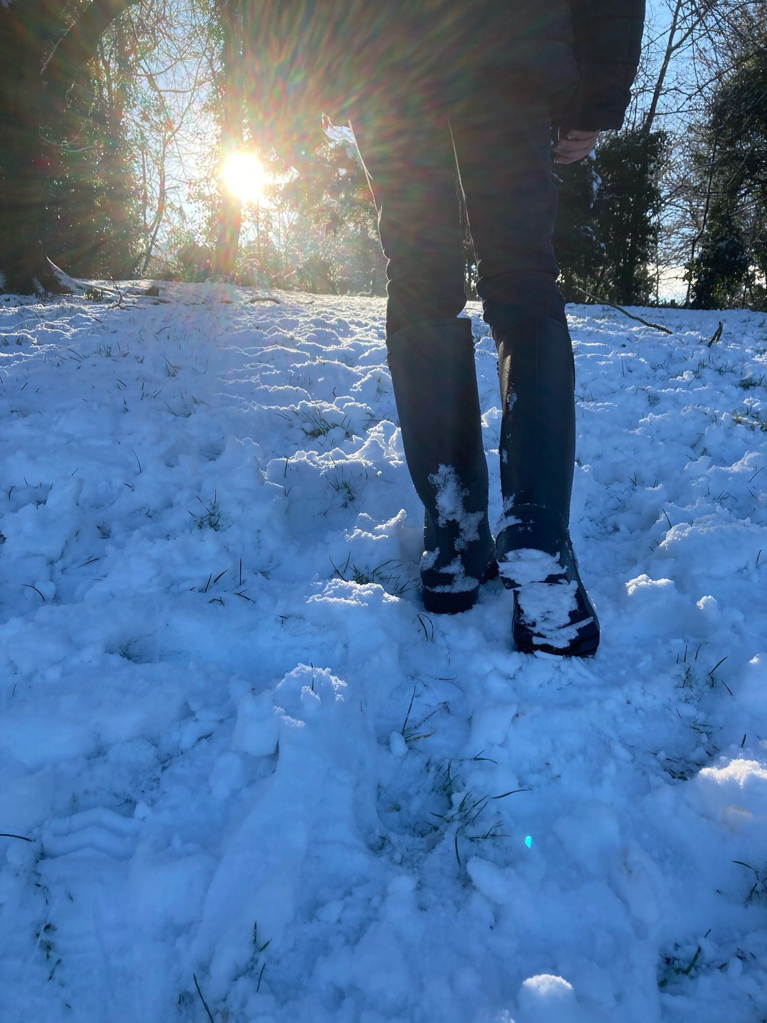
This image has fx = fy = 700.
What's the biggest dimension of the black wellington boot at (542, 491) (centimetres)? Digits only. 40.2
